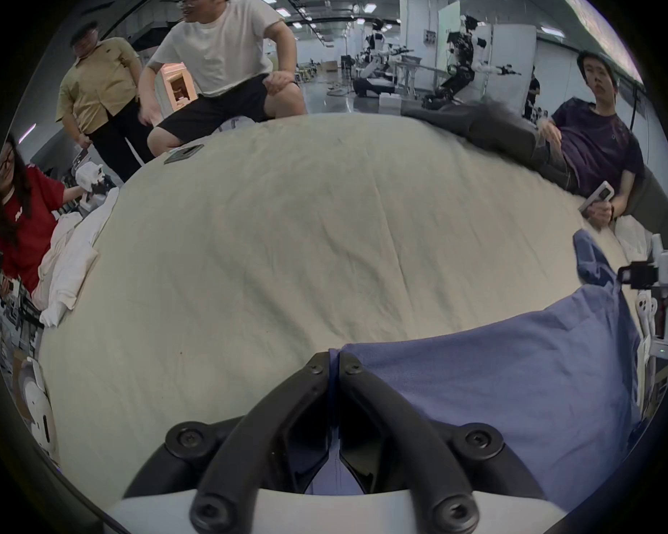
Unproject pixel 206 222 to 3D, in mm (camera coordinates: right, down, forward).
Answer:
(-179, -62, 249)

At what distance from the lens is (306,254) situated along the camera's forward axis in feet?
0.676

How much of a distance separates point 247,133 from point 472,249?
625 millimetres

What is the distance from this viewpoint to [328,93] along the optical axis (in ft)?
9.946

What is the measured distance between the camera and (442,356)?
0.136m

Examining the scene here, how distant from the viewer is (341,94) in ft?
9.503

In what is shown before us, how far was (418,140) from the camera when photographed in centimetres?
37.9

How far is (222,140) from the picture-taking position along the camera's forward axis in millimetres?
475

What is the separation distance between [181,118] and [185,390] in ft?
3.657

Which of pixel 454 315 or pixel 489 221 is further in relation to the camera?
pixel 489 221

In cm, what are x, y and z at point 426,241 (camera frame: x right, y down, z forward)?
(10.1, -2.8, 20.8)

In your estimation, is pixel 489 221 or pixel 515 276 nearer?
pixel 515 276

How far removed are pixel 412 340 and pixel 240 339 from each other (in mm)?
143

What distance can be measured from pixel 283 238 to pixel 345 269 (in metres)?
0.079

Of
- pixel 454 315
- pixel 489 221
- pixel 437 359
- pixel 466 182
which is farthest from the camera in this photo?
pixel 466 182

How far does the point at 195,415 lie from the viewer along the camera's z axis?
0.117 m

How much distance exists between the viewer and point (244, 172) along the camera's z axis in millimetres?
323

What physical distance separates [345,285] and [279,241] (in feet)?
0.293

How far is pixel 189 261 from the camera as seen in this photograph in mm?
211

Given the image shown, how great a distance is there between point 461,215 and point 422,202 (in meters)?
0.056

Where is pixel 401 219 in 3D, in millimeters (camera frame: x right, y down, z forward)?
(80, -56, 229)

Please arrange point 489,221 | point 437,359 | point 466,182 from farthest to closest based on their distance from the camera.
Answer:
1. point 466,182
2. point 489,221
3. point 437,359

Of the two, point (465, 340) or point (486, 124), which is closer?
point (465, 340)
